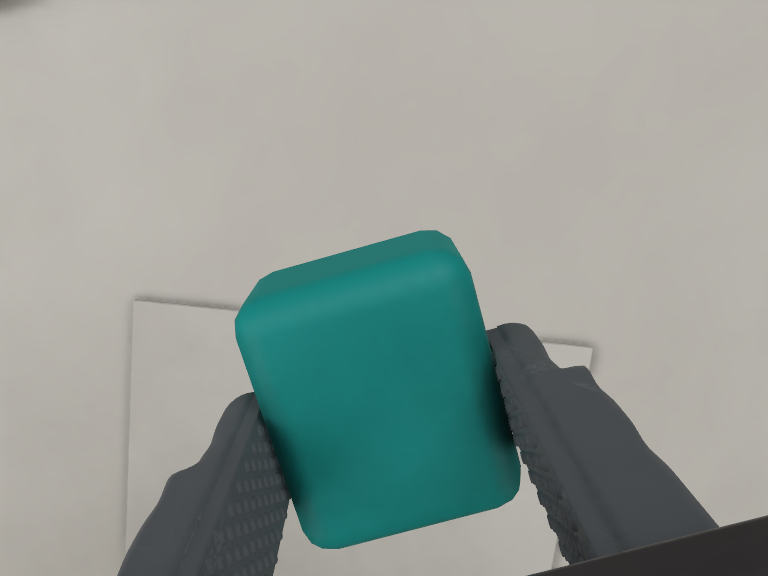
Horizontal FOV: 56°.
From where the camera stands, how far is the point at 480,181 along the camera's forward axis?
421mm

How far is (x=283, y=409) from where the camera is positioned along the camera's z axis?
16.0 cm

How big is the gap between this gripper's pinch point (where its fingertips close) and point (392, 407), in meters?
0.023

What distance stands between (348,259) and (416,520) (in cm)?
6.3

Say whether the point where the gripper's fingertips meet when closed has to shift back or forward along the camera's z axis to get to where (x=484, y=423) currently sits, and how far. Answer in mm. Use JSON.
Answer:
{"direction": "back", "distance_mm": 22}

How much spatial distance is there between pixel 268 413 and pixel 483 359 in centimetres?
4.9

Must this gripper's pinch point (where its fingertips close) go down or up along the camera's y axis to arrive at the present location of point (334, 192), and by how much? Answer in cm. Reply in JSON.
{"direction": "up", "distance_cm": 8.4}

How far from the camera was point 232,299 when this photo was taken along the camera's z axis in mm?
436

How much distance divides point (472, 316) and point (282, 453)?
0.053 metres

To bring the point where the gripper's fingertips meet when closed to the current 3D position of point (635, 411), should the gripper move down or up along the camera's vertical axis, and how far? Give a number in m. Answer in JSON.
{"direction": "down", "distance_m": 0.049}

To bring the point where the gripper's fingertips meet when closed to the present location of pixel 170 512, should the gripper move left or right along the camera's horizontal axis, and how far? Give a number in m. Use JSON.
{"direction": "left", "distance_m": 0.039}

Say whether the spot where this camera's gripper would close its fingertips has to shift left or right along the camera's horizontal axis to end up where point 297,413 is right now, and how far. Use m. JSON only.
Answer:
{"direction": "left", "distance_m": 0.020}

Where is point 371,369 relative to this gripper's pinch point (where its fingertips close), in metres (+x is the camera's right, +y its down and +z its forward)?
(-0.004, -0.011, -0.025)

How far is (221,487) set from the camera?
0.135 m

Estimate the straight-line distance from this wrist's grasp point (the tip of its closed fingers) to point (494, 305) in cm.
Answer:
26.4

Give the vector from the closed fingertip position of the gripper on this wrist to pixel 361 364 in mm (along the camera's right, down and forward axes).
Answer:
(-6, -12, -26)

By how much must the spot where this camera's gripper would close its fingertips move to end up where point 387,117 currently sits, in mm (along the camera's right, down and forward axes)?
(1, -126, 228)

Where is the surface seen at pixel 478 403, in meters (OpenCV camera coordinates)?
(0.021, 0.026, 0.161)

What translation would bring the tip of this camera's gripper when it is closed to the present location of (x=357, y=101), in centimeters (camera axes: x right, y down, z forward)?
(-1.6, -13.4, 22.6)

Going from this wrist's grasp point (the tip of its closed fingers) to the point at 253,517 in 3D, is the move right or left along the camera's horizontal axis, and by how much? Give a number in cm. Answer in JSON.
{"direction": "left", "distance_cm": 2.6}
